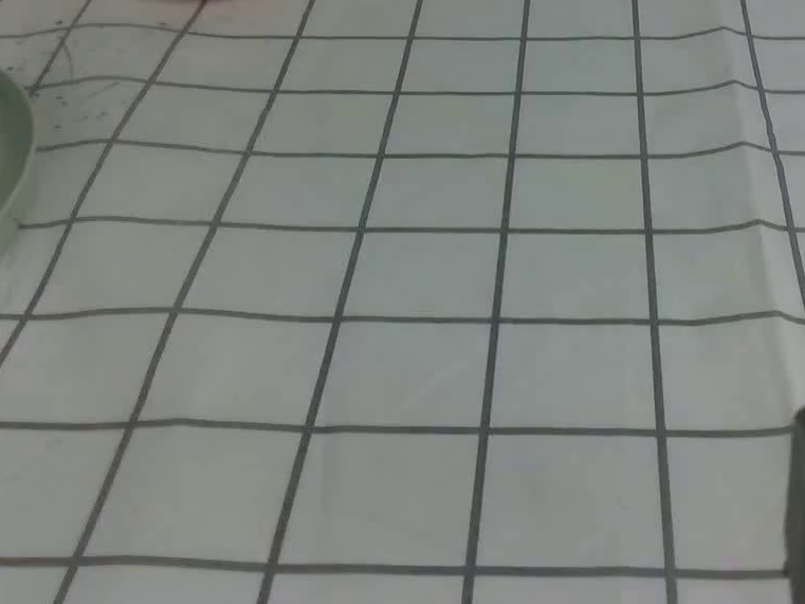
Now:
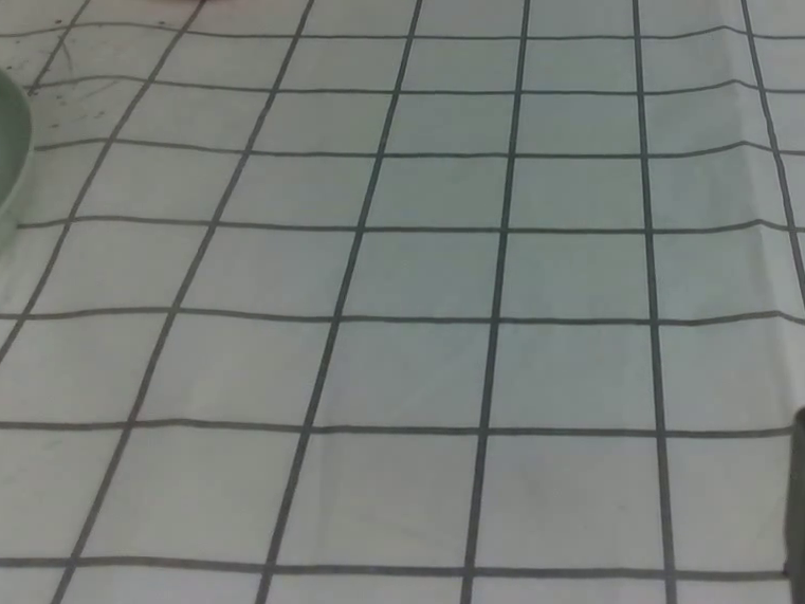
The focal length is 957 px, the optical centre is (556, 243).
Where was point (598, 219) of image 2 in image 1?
[598, 219]
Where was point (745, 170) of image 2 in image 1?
[744, 171]
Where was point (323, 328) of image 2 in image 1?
[324, 328]
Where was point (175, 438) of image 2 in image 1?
[177, 438]
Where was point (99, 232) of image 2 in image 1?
[101, 232]
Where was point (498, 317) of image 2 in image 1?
[499, 317]
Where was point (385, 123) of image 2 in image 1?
[386, 124]
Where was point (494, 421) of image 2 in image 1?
[495, 421]
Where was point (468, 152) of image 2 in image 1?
[469, 153]
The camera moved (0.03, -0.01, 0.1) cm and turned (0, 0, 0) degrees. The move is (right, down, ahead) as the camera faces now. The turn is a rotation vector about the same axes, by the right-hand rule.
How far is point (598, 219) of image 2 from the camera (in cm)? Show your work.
Same point in image 1: (598, 219)
Lens distortion: small
Without the rotation = (598, 219) rotated by (0, 0, 0) degrees = (598, 219)
Disparity in x = 598 - 598 = 0 px, too small to triangulate
Depth by eye ≈ 31.4 cm
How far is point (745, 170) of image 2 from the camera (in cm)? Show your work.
Same point in image 1: (744, 171)
Lens distortion: small
Without the rotation = (744, 171) rotated by (0, 0, 0) degrees = (744, 171)
Disparity in x = 744 - 745 = -1 px, too small to triangulate
Depth by eye ≈ 32.9 cm
